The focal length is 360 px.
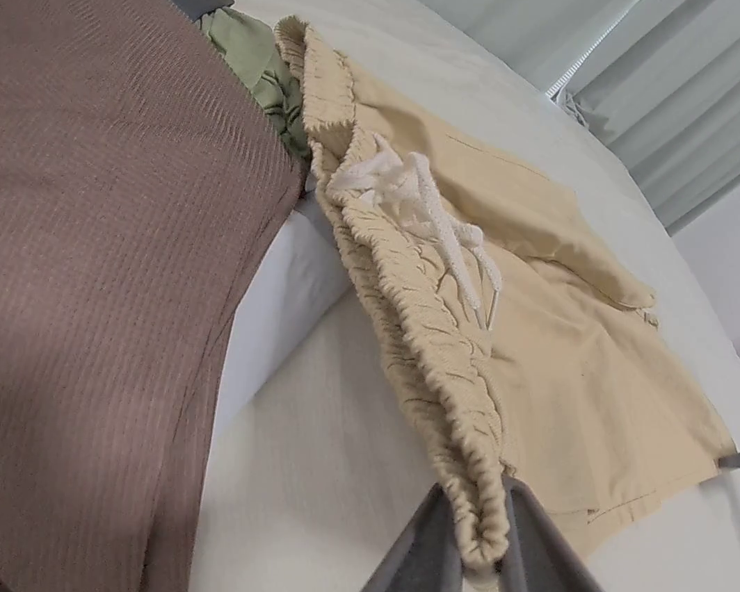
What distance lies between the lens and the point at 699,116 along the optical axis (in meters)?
1.075

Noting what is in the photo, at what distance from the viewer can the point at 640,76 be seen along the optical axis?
97.2 centimetres

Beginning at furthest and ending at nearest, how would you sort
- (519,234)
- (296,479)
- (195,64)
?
(519,234) > (195,64) > (296,479)

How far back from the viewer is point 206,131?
0.495 feet

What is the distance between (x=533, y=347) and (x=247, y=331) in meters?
0.171

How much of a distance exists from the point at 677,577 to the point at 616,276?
28.5 centimetres

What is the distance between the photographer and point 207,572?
0.104 meters

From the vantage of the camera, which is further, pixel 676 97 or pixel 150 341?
pixel 676 97

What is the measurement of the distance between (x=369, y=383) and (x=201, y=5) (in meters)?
0.264

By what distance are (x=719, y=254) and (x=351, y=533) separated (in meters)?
2.330

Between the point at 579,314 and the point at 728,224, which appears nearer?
the point at 579,314

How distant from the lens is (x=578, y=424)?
201 mm

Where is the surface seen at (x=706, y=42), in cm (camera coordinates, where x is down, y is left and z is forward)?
(-99.7, -118.9, 77.7)

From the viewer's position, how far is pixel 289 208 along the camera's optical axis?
170 mm

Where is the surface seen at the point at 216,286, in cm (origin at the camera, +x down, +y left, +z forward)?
(-0.3, 5.6, 13.2)

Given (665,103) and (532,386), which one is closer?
(532,386)

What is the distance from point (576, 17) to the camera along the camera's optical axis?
0.869m

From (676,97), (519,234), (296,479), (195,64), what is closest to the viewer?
(296,479)

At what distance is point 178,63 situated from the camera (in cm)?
15.7

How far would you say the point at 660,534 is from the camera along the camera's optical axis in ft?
0.631

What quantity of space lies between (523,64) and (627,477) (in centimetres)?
132.7

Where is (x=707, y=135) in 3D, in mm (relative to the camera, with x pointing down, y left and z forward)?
(-794, -1535, 1115)

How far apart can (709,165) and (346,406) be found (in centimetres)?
214.7
